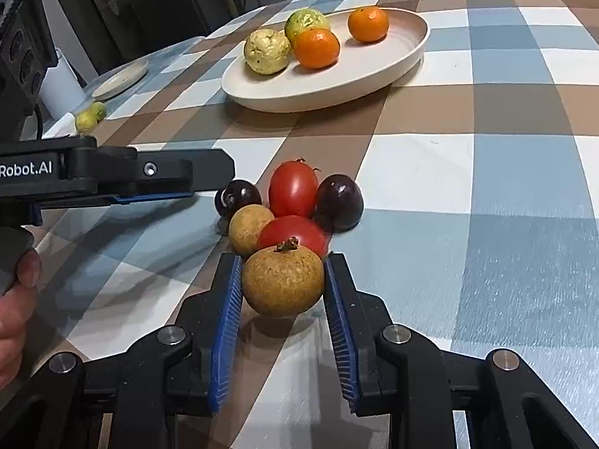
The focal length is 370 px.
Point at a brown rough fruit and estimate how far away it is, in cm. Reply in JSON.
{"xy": [282, 282], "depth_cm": 12.6}
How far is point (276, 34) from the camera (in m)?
0.412
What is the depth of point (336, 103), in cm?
31.1
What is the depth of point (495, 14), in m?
0.393
